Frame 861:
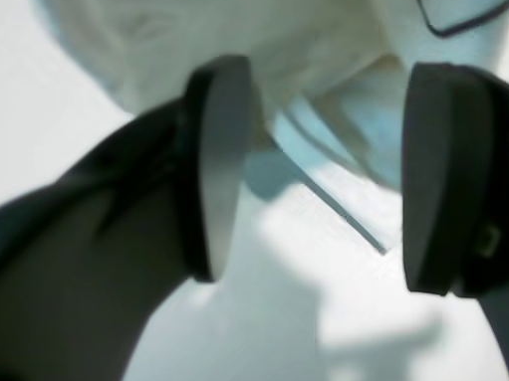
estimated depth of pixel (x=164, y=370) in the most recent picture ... 11 inches
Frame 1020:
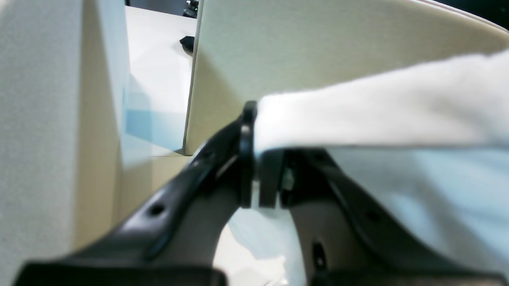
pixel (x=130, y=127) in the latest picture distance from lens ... 25 inches
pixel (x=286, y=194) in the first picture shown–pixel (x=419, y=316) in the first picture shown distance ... 4 inches
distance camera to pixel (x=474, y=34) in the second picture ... 16 inches
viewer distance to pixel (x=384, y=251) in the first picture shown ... 11 inches
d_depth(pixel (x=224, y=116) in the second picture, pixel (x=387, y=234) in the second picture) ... 19 inches
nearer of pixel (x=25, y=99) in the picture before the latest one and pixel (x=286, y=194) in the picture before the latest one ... pixel (x=286, y=194) in the picture before the latest one
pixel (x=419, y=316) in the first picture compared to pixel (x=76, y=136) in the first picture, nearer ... pixel (x=419, y=316) in the first picture
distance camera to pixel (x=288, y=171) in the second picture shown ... 4 inches
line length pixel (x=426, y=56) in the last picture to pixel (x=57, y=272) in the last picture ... 22 inches
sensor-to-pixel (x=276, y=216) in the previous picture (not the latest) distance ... 12 inches
